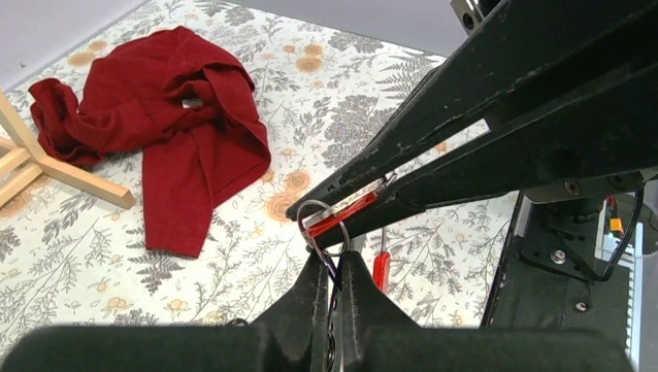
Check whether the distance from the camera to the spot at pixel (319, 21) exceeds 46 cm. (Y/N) Y.
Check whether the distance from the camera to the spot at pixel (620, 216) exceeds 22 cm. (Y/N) Y.
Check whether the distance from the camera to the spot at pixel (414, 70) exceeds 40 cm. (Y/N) Y.
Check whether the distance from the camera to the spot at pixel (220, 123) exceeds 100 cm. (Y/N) N.
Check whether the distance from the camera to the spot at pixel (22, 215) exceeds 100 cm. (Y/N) N.
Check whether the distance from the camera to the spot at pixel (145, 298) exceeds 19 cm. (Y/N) Y.
